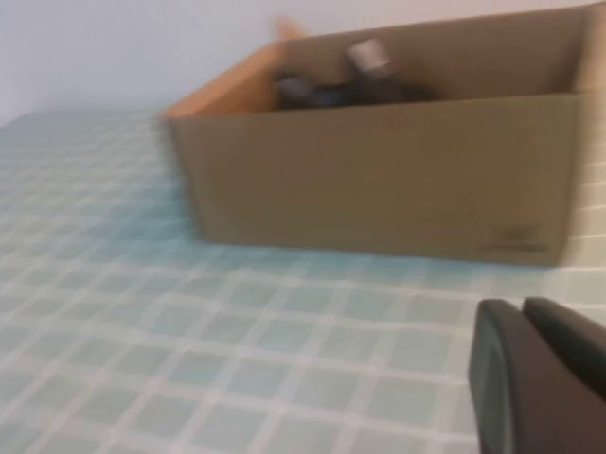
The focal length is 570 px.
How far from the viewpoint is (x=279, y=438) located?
33.9cm

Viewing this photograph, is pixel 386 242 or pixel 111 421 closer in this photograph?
pixel 111 421

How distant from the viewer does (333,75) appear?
1.887 feet

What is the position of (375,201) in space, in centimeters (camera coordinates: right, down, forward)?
(5.6, -2.8, 43.3)

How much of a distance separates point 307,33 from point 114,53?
0.29m

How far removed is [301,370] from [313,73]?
0.32 metres

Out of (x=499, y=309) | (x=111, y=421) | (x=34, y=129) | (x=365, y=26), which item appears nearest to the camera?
(x=499, y=309)

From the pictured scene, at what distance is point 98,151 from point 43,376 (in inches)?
18.63

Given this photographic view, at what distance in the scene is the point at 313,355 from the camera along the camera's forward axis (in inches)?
15.56

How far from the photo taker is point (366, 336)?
40.0 cm

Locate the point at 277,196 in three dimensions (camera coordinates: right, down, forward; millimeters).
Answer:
(-19, -34, 450)

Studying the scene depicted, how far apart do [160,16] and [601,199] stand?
58.3 centimetres

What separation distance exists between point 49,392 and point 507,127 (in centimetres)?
36.3

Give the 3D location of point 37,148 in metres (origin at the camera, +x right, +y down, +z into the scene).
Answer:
(-0.415, -0.144, 0.911)

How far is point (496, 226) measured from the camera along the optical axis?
0.42m

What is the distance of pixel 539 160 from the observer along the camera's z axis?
37.1 cm

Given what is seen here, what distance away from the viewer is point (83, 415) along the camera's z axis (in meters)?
0.39

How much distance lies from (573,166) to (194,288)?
304 millimetres

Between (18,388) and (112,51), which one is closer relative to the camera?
(18,388)

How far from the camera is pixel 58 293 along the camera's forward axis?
1.710 feet

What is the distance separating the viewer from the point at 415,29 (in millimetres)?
532

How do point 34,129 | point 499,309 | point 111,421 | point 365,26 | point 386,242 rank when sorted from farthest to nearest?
point 34,129, point 365,26, point 386,242, point 111,421, point 499,309

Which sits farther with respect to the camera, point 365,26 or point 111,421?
point 365,26
